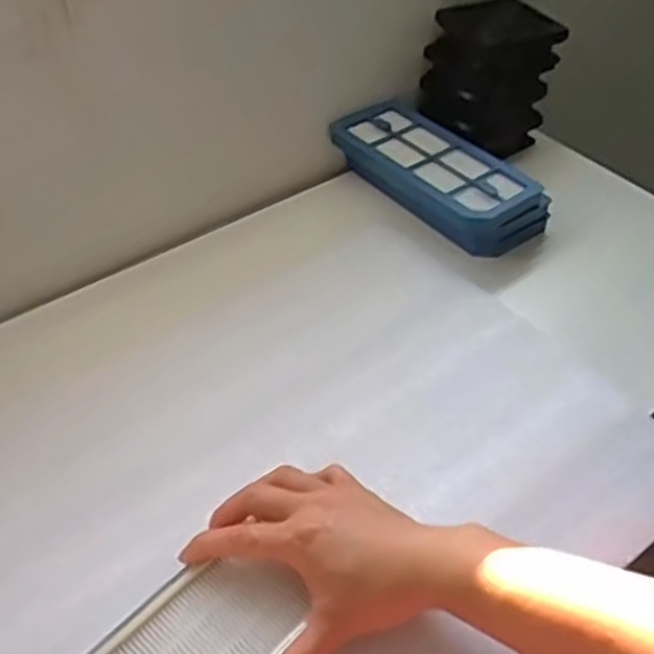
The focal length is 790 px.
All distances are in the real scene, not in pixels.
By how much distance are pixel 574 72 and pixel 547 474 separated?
0.903 metres

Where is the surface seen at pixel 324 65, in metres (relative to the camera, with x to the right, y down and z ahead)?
(-0.002, -0.255, 0.778)

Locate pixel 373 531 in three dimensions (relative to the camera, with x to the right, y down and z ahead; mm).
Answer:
(27, 116, 449)

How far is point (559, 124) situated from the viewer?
4.474ft

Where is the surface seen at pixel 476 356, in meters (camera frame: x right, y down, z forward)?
(0.116, 0.023, 0.609)

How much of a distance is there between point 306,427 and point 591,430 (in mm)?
211

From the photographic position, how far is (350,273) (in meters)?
0.680

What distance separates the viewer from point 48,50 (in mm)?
587

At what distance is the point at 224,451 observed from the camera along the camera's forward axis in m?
0.597

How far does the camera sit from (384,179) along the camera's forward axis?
0.770 metres

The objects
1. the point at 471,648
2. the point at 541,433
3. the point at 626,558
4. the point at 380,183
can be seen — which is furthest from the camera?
the point at 380,183

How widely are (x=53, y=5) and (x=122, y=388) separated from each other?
285 millimetres

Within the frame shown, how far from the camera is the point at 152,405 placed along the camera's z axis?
0.628m

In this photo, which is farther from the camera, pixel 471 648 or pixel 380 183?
pixel 380 183

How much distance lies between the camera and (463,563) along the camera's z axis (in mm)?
422

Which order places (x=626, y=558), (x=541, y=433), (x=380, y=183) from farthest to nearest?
1. (x=380, y=183)
2. (x=541, y=433)
3. (x=626, y=558)

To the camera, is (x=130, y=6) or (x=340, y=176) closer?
(x=130, y=6)

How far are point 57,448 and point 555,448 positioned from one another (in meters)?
0.370

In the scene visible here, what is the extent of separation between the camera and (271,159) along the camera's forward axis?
792 millimetres

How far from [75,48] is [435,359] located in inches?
14.00

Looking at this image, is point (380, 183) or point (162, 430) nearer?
point (162, 430)

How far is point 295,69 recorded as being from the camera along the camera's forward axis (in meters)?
0.763

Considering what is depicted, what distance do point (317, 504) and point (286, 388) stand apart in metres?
0.159
